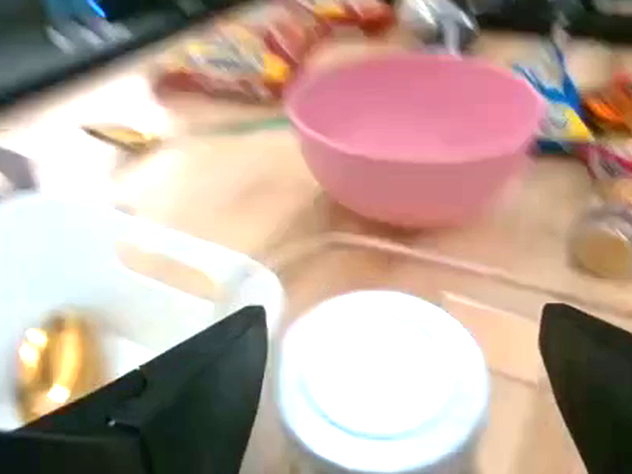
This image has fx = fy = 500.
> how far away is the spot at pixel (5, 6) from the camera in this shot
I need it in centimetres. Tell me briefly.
Close to 350.7 centimeters.
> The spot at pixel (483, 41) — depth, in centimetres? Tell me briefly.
Depth: 57.2 centimeters.
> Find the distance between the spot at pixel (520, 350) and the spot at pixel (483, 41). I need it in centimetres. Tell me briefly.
About 45.2 centimeters.
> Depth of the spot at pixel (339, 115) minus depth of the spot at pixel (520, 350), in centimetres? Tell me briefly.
The spot at pixel (339, 115) is farther by 10.8 centimeters.
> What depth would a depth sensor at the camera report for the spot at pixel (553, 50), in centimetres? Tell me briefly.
Close to 41.3 centimeters.
